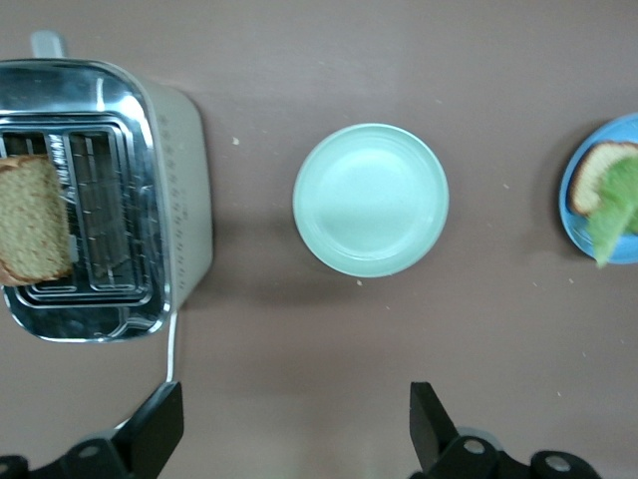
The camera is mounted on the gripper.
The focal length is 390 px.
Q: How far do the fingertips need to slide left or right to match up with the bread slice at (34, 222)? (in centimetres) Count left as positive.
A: 23.2
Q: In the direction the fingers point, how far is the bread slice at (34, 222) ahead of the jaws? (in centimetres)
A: 16.4
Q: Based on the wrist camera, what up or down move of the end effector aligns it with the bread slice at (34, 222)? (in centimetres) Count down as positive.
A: -6.6
